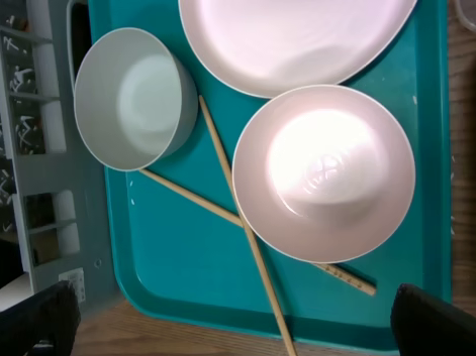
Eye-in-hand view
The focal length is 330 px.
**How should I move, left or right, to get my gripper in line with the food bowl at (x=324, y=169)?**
right

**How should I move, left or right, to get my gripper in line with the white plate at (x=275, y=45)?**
right

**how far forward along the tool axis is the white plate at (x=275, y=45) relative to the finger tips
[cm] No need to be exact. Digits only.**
21

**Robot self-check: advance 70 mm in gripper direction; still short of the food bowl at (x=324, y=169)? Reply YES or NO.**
YES

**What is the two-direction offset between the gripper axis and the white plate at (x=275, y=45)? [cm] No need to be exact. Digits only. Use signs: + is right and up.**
3, 6

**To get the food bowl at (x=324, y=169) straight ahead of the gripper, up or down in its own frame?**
down

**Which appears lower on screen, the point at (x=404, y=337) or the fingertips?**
the point at (x=404, y=337)

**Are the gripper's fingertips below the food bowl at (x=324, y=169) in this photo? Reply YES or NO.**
YES

